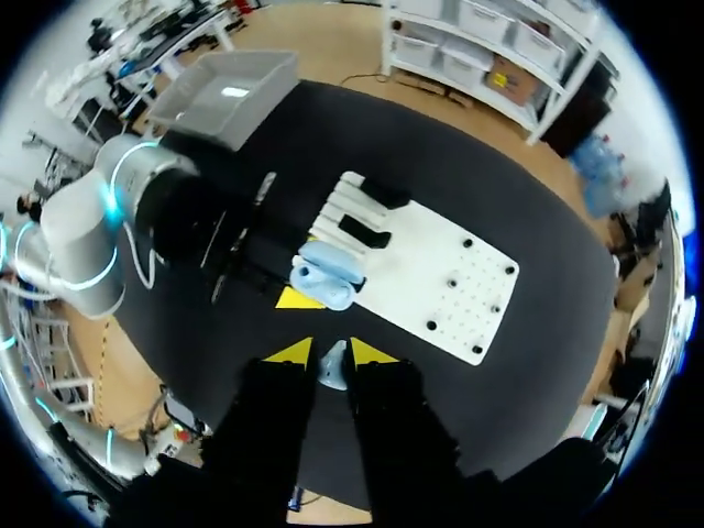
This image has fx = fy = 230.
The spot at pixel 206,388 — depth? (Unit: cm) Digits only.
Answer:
29.2
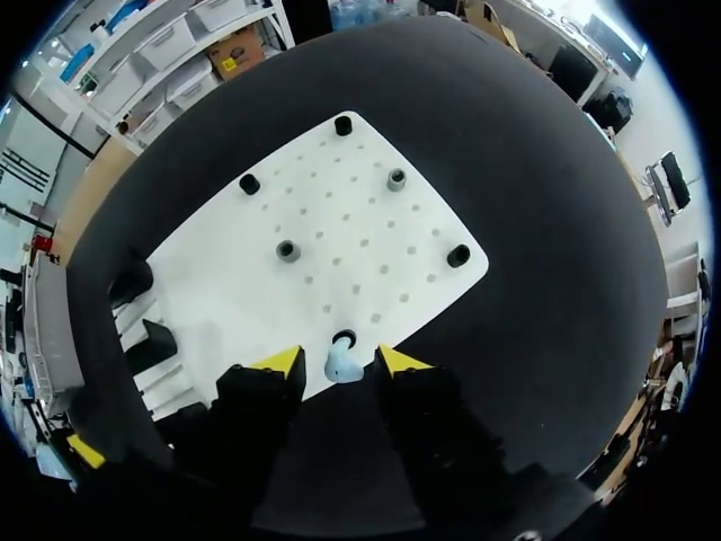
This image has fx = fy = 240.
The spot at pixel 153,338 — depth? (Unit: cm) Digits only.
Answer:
10.6
